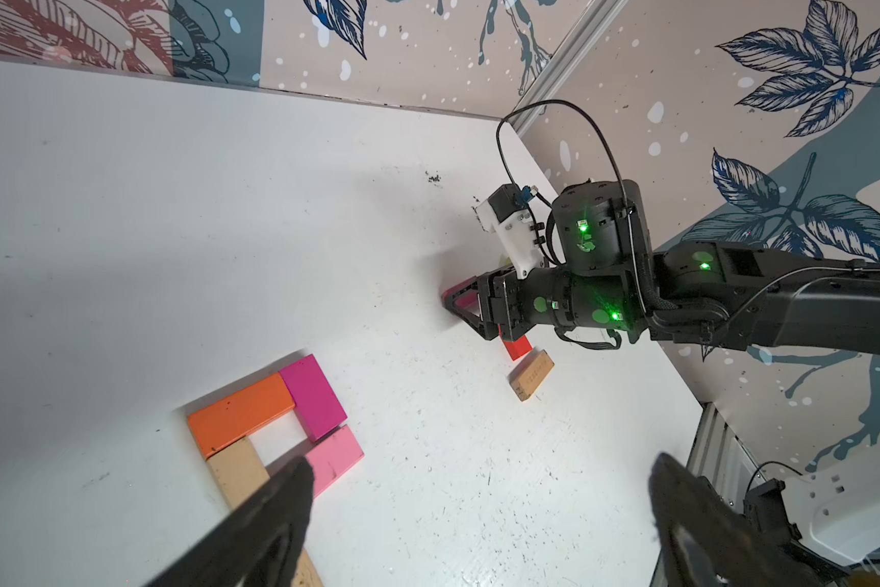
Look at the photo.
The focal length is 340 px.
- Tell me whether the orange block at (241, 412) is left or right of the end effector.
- left
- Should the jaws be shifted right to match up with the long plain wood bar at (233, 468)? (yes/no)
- no
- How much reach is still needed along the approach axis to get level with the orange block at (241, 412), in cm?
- ~11.7 cm
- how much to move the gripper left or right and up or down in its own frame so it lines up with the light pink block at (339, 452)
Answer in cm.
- left 11.0 cm / down 15.1 cm
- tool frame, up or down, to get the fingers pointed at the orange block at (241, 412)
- down
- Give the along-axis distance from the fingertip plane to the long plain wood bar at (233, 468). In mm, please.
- ~89 mm
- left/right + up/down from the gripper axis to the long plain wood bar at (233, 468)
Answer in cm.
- left 16.5 cm / down 12.6 cm
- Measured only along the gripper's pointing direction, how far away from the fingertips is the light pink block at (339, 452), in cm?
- ~12.0 cm
